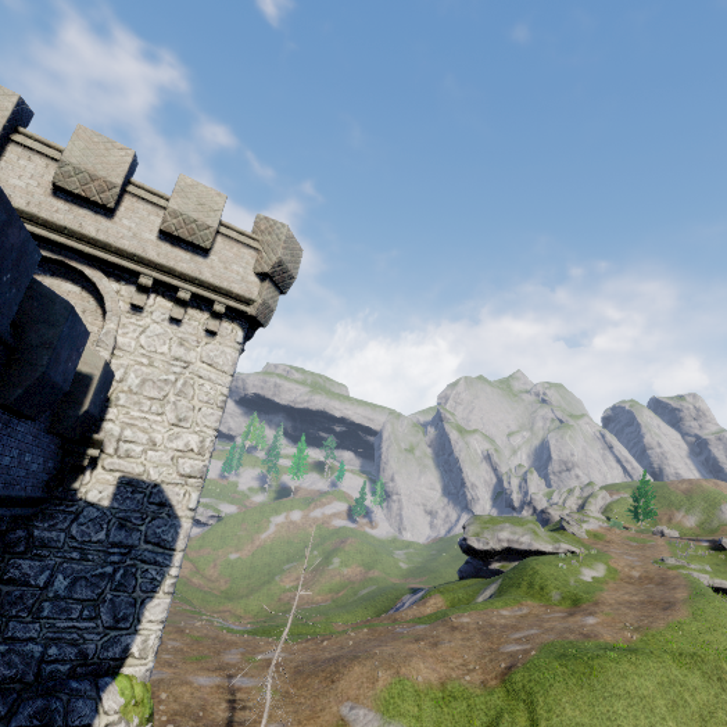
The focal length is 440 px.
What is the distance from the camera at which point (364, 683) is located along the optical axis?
74.2 ft

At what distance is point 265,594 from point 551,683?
64778 millimetres

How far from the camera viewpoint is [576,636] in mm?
25917

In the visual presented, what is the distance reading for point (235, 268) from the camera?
45.4ft

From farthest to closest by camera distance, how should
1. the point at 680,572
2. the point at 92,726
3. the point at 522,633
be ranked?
the point at 680,572, the point at 522,633, the point at 92,726

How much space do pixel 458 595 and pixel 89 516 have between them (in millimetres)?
40193

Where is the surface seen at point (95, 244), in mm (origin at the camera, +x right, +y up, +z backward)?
(-6973, 3077, -12148)

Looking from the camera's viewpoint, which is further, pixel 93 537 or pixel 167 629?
pixel 167 629

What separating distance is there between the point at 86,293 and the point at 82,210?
7.00 feet

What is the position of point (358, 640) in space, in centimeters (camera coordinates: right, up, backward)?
(-27, -1895, -2981)

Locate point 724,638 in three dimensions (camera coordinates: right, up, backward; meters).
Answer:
(23.44, -17.85, -26.86)

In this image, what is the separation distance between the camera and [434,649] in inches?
1033

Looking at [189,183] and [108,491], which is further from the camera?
[189,183]

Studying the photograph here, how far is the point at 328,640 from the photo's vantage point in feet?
101

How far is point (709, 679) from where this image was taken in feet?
66.7

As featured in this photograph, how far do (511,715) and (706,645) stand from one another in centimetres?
1525

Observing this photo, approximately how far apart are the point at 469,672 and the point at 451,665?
110 centimetres

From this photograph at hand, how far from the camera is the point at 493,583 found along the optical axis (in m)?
41.8

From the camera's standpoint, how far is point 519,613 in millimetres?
32380

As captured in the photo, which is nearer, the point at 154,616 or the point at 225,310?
the point at 154,616

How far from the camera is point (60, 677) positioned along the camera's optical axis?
395 inches

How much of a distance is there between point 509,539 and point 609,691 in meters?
30.0

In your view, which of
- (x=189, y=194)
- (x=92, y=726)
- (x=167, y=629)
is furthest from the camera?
(x=167, y=629)
